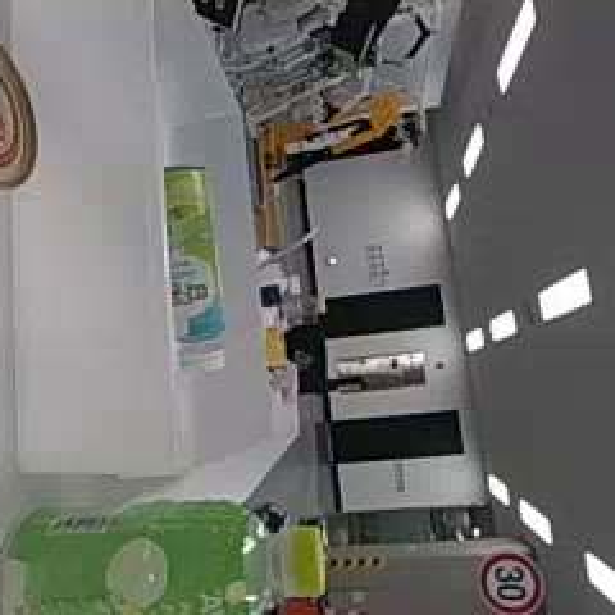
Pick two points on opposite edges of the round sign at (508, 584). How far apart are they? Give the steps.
Physical size ≈ 44.6 cm
Endpoints: (480, 584), (544, 584)
Apparent size = 544 − 480 = 64 px
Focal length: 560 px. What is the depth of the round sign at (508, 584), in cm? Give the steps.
Distance = focal length × physical size ÷ apparent size = 560 × 44.6 ÷ 64 = 390.2 cm
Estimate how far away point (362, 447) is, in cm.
942.1
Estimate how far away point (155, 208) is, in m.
0.286
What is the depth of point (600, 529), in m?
4.523
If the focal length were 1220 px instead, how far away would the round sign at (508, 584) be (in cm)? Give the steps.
Distance = focal length × physical size ÷ apparent size = 1220 × 44.6 ÷ 64 = 850.2 cm
